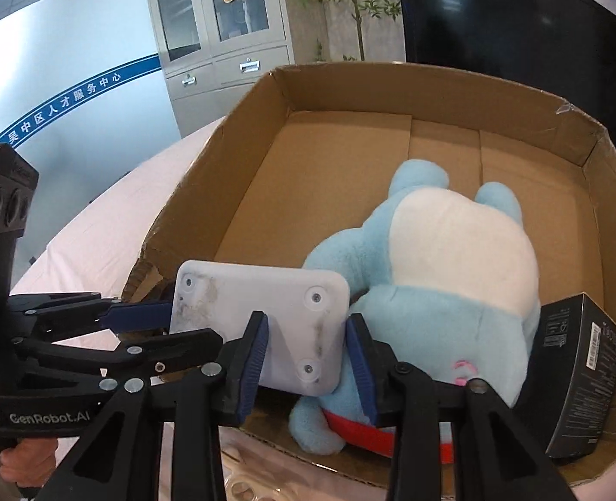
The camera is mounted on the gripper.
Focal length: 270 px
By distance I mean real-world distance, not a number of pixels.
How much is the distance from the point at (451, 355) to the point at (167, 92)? Approximately 153.7 centimeters.
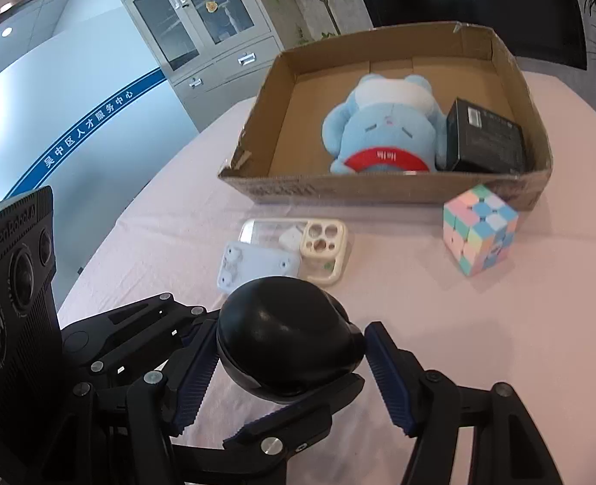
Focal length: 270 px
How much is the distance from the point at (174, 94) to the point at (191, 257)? Approximately 143.1 centimeters.
